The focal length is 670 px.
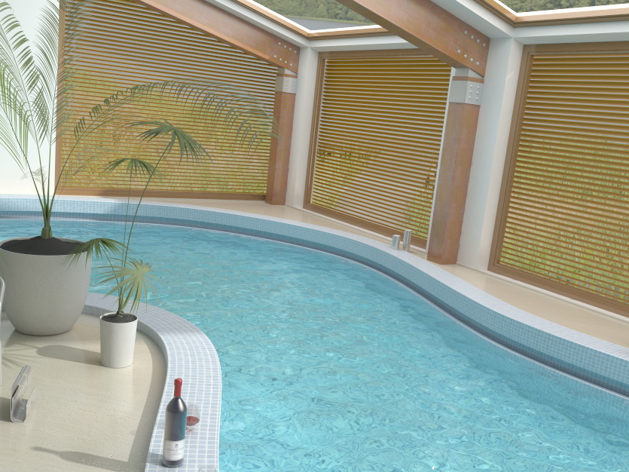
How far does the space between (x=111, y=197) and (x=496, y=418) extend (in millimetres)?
8819

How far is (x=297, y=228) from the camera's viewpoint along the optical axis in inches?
422

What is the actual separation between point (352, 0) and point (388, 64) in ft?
12.5

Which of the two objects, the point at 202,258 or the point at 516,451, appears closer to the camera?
the point at 516,451

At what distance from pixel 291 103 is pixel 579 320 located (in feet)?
25.4

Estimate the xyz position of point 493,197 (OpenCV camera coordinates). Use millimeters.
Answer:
(2395, -519, 8911)

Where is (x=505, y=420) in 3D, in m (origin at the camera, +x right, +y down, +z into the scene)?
(1.43, 1.39, 4.95)

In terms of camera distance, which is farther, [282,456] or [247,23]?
[247,23]

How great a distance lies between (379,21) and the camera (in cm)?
807

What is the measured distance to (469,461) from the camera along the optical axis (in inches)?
168

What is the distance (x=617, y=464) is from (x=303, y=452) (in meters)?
2.14

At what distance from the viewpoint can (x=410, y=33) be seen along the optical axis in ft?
26.7

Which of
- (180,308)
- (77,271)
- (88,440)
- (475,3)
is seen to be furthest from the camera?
(475,3)

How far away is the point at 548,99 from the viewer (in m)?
8.60

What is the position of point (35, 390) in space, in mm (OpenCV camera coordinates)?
(-1624, 899, 3919)

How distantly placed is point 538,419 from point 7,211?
28.4 feet

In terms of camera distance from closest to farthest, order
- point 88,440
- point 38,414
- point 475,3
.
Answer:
1. point 88,440
2. point 38,414
3. point 475,3

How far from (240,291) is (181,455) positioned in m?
4.54

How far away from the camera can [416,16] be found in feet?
26.7

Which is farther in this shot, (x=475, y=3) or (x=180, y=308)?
(x=475, y=3)

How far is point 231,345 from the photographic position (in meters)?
5.94

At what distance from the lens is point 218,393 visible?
13.5 feet

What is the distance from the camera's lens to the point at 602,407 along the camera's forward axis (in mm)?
5380
